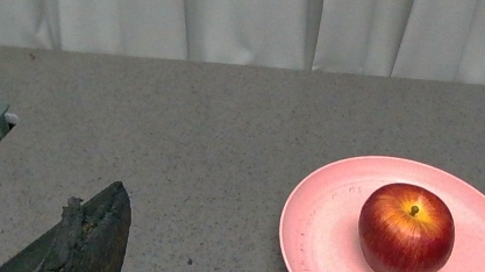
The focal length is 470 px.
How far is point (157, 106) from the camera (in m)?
0.624
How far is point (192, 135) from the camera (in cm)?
57.7
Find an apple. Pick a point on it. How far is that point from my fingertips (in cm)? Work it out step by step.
Where the fingertips would meet: pixel (322, 199), depth ≈ 10.2 cm
Apple: pixel (407, 227), depth ≈ 37.0 cm
Forward = object depth - fingertip depth = 37.0 - 10.2 = 26.8 cm
Right of the fingertips ≈ 9.5 cm
Down from the fingertips ≈ 7.1 cm
Distance = √(forward² + right² + down²) = √(26.8² + 9.5² + 7.1²) = 29.3 cm
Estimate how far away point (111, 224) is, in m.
0.087
